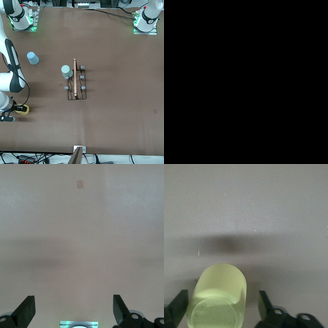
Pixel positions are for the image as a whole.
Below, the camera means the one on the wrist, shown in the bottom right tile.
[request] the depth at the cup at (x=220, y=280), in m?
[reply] 0.145 m, roughly.
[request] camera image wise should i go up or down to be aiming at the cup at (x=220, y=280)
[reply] Up.
